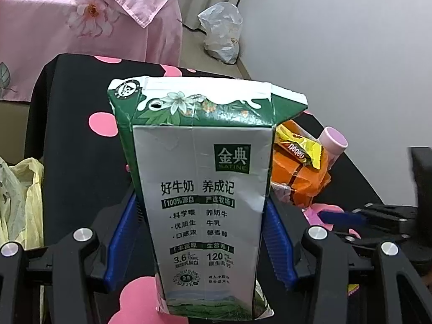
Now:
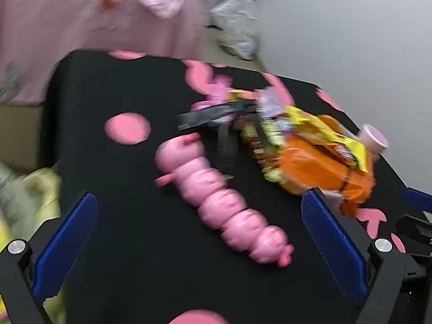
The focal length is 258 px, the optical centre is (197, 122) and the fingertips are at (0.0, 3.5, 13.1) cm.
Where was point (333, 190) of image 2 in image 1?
[283, 183]
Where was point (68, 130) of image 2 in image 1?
[52, 125]
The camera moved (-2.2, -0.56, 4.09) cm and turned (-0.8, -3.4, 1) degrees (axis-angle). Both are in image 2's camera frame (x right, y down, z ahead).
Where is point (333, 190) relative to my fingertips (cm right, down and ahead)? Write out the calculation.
Same point in image 1: (283, 183)
Lens distortion: too large to triangulate
Estimated depth ≈ 23.1 cm
Right of the camera ≈ 14.0 cm
Down from the camera ≈ 7.0 cm
From the fingertips = (right, down, depth) − fingertips = (14.0, 7.0, 23.1) − (0.0, 3.5, 13.1) = (14.0, 3.5, 10.0) cm
Between the fingers? no
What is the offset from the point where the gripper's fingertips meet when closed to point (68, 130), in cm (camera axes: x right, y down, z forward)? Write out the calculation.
Same point in image 1: (52, 125)
Lens distortion: too large to triangulate
Estimated depth ≈ 23.0 cm
Right of the camera ≈ -12.7 cm
Down from the camera ≈ 0.7 cm
From the fingertips = (right, down, depth) − fingertips = (-12.7, 0.7, 23.0) − (0.0, 3.5, 13.1) = (-12.7, -2.8, 9.9) cm
Between the fingers? no
